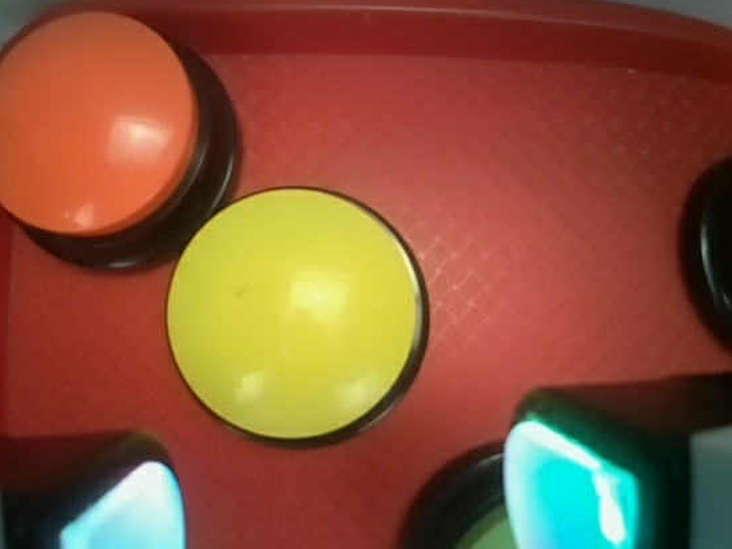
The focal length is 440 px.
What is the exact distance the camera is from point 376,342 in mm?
119

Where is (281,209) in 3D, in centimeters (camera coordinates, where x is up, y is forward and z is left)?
(1.8, 12.3, 2.3)

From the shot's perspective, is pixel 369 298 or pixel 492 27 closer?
pixel 369 298

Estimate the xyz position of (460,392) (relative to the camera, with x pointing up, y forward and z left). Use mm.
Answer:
(-40, 149, -32)

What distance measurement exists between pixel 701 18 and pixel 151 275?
0.755 feet

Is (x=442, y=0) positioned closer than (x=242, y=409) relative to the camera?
No

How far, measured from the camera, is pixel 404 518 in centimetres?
14.2

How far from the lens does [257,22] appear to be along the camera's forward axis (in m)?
0.152

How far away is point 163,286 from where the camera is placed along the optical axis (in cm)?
14.6

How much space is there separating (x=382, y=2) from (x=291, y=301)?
110mm

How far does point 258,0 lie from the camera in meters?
0.149

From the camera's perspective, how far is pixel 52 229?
0.390 feet

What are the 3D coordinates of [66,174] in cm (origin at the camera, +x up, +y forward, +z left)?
(2.9, 11.9, 8.5)

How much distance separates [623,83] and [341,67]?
0.112 meters

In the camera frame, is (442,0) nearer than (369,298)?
No

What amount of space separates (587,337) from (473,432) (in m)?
0.054

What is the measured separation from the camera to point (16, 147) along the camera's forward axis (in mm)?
119

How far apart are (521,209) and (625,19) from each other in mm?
82

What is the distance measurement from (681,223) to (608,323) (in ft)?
0.167

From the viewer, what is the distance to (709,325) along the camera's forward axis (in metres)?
0.160

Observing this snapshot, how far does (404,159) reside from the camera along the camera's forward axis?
0.523ft
